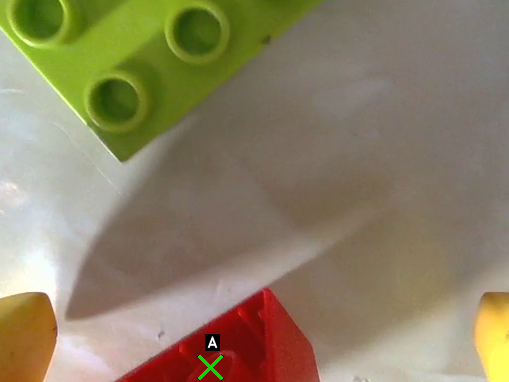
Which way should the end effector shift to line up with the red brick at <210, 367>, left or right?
Left.

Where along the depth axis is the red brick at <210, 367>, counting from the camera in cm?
Approximately 7.5 centimetres.

